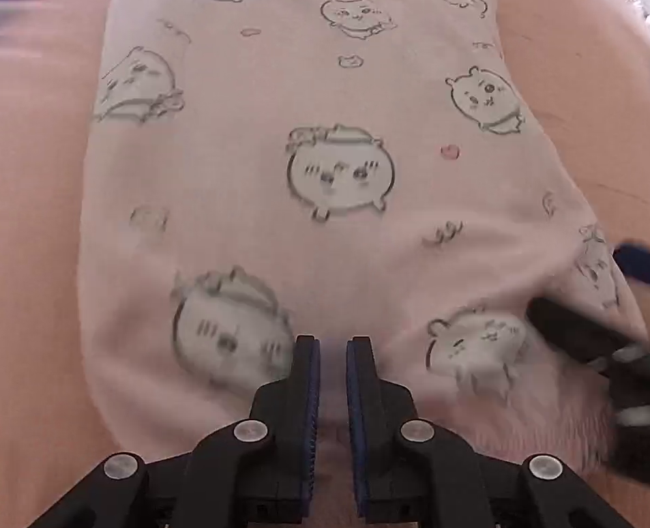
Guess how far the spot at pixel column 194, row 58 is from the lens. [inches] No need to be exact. 6 inches or so.
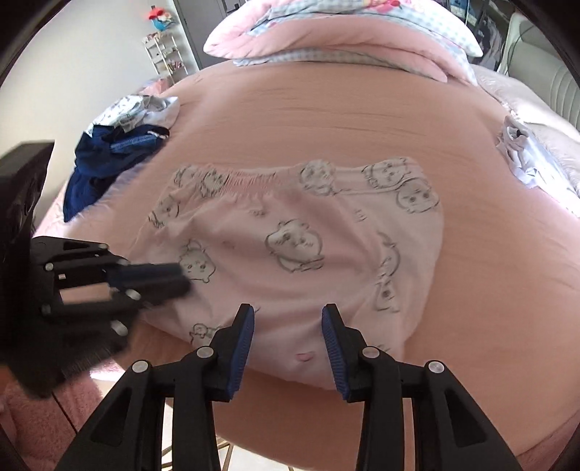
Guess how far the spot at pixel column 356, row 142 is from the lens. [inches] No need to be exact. 9 inches or so.
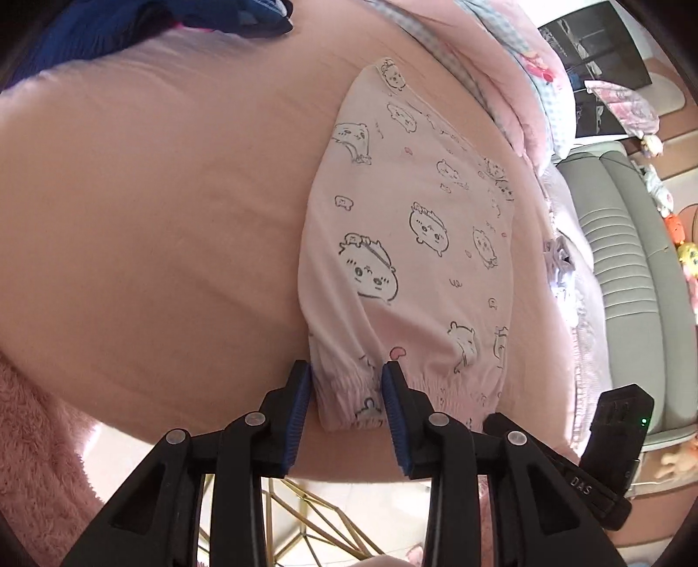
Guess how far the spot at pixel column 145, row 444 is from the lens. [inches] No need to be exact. 3 inches or so.
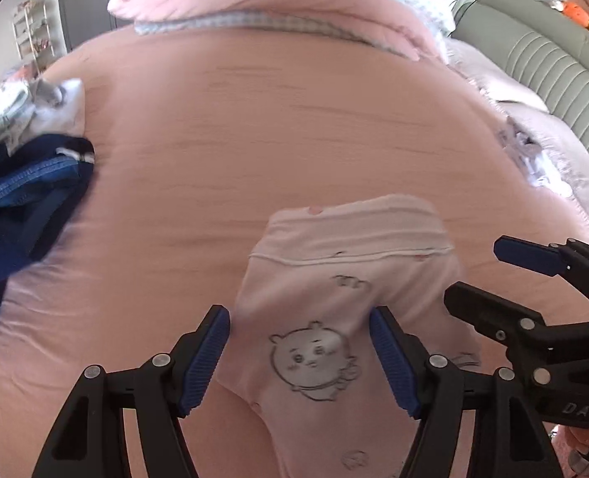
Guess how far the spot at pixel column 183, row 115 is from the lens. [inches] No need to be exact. 9 inches or so.
